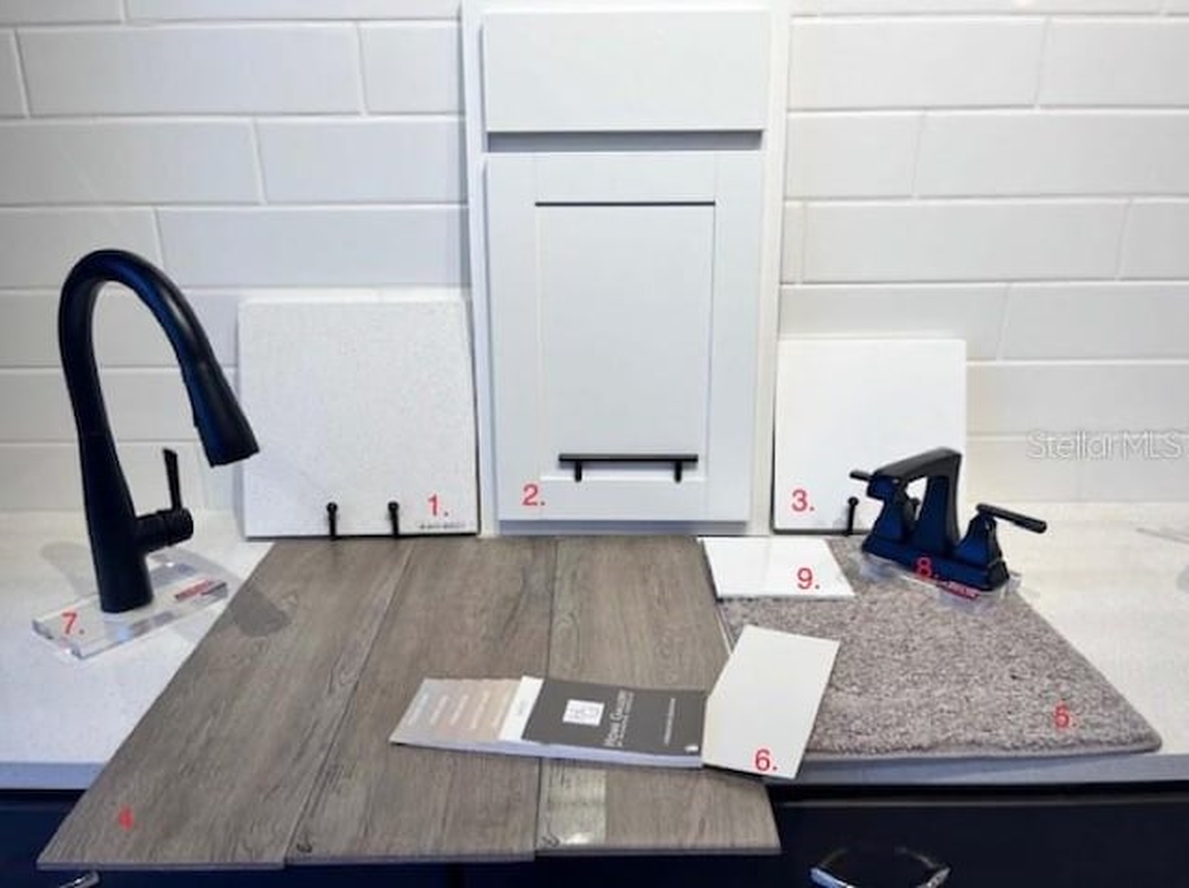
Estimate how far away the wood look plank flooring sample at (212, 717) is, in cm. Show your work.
Opposite edges: (394, 542), (146, 869)
Physical size ≈ 36.3 cm
Apparent size = √((394 - 146)² + (869 - 542)²) = 410 px
Focal length ≈ 870 px
Depth = focal length · physical size / apparent size = 870 · 36.3 / 410 = 77.0 cm
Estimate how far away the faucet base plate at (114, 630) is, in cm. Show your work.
Opposite edges: (52, 644), (213, 573)
Physical size ≈ 19.3 cm
Apparent size = √((213 - 52)² + (644 - 573)²) = 176 px
Depth = focal length · physical size / apparent size = 870 · 19.3 / 176 = 95.4 cm
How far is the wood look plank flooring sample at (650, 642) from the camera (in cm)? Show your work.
Opposite edges: (652, 538), (652, 854)
Physical size ≈ 31.2 cm
Apparent size = 854 - 538 = 316 px
Depth = focal length · physical size / apparent size = 870 · 31.2 / 316 = 85.9 cm
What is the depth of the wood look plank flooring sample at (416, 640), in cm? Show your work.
Opposite edges: (420, 540), (420, 859)
Physical size ≈ 27.1 cm
Apparent size = 859 - 540 = 319 px
Depth = focal length · physical size / apparent size = 870 · 27.1 / 319 = 73.9 cm
